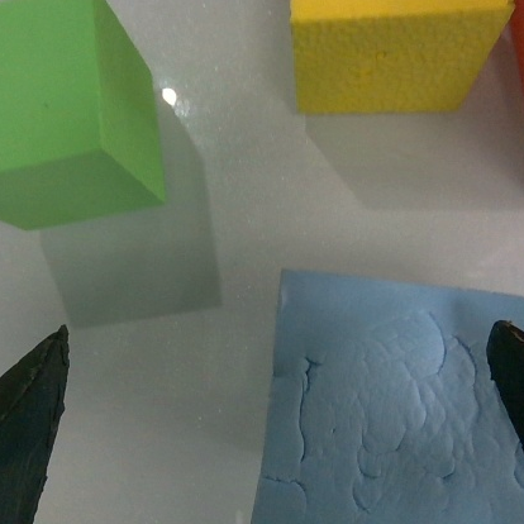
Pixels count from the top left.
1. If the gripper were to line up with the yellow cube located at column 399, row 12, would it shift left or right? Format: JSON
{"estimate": "right"}
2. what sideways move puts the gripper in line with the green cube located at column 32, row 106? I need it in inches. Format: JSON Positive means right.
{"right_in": -2.5}
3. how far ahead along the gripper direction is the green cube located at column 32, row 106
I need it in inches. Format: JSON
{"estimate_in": 3.0}
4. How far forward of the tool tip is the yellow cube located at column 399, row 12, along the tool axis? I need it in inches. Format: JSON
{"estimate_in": 3.0}
